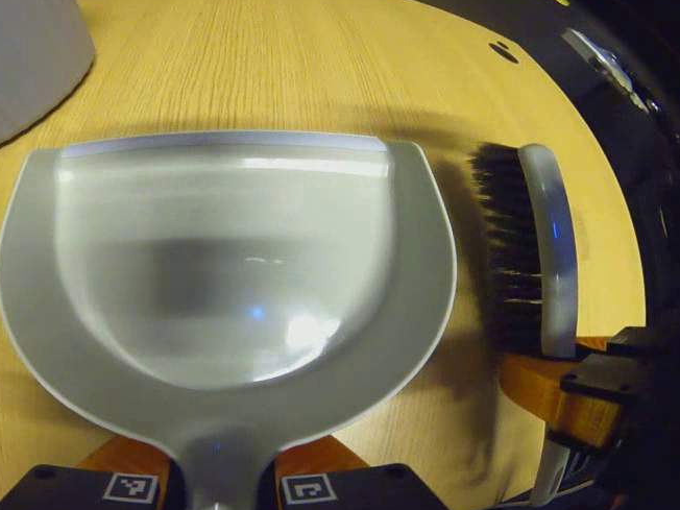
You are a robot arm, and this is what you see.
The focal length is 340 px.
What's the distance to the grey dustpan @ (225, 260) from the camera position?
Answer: Seen from the camera, the grey dustpan @ (225, 260) lies at a depth of 13.5cm.
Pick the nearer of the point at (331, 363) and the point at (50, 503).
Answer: Comparing how far the point at (331, 363) and the point at (50, 503) are from the camera, the nearer is the point at (50, 503).
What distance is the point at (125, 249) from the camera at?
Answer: From where the picture was taken, the point at (125, 249) is about 12.1cm away.
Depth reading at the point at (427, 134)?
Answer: The point at (427, 134) is at a depth of 20.6cm.
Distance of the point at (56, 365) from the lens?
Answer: The point at (56, 365) has a depth from the camera of 8.0cm.
